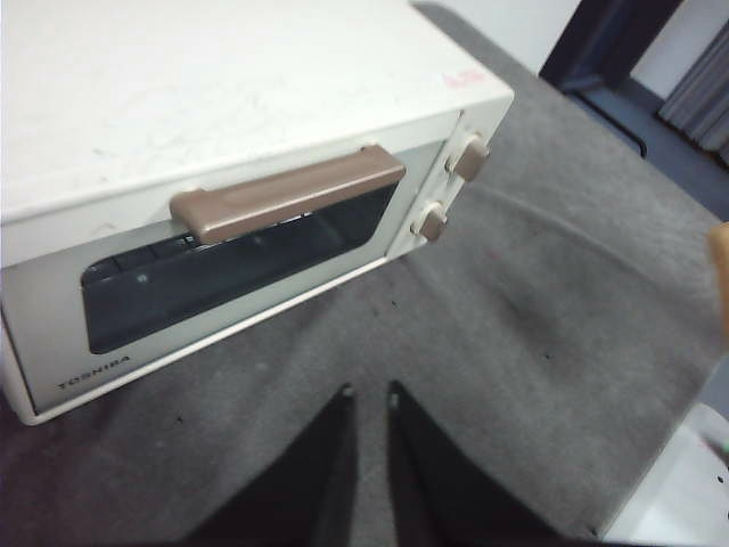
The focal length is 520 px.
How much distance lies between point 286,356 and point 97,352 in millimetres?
153

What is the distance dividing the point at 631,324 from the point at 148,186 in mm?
557

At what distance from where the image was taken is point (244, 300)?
373 mm

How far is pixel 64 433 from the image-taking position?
0.34 metres

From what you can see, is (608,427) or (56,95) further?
(608,427)

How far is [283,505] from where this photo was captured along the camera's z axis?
0.07m

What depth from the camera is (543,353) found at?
0.53m

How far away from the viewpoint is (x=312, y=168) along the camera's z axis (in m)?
0.28

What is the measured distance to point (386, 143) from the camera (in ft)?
1.08

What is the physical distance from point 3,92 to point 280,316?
263 mm

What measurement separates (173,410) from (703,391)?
21.39 inches

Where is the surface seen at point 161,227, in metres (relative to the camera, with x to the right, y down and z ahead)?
(-0.102, -0.022, 0.250)

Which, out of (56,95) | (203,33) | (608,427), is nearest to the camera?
(56,95)

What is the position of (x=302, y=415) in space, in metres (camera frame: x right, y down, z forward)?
(-0.054, 0.108, 0.396)

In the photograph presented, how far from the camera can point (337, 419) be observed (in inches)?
3.92

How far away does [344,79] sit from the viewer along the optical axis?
0.33 metres

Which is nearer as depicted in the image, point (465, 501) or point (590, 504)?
point (465, 501)

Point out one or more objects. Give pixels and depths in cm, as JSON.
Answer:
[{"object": "oven", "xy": [229, 103], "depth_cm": 27.3}]
